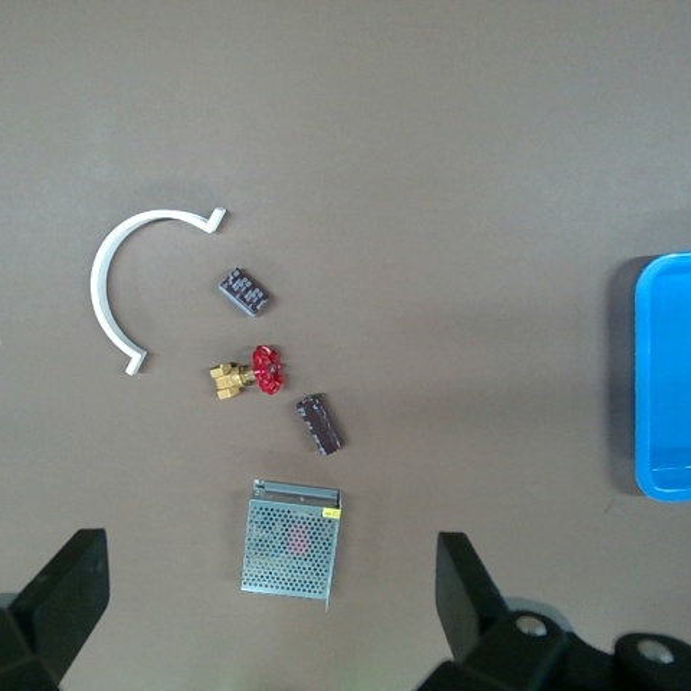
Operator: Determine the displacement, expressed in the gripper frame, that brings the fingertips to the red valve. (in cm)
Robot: 3.3 cm to the left; 1.7 cm up; 41.2 cm forward
